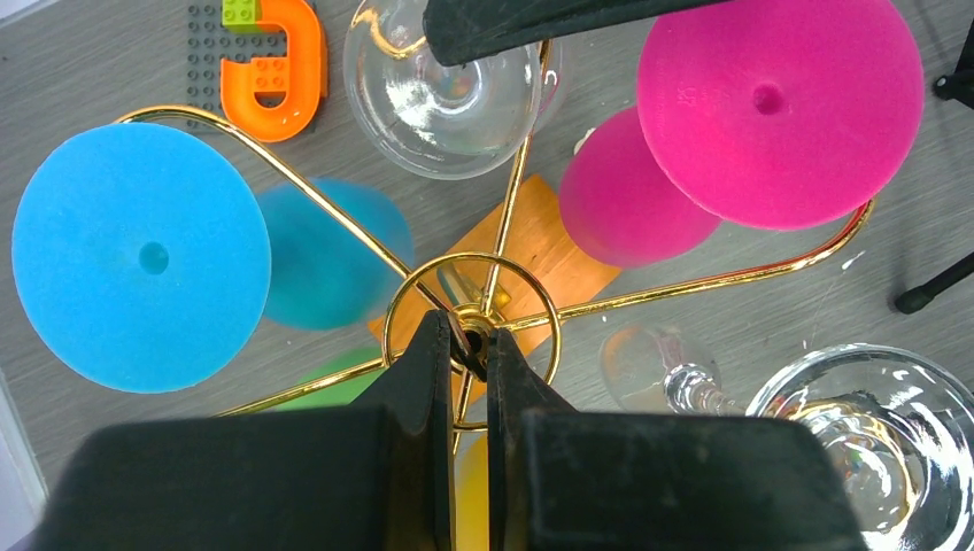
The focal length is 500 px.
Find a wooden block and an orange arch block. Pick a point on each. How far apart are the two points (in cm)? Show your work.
Wooden block: at (573, 274), depth: about 45.4 cm
Orange arch block: at (269, 77), depth: about 46.1 cm
Difference across the image: about 33.8 cm
Depth difference = 46.1 - 45.4 = 0.7 cm
Straight-line distance = sqrt(difference across the image^2 + depth difference^2) = sqrt(33.8^2 + 0.7^2) = 33.8 cm
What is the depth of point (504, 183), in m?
0.47
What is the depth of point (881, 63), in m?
0.13
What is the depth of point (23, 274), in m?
0.14
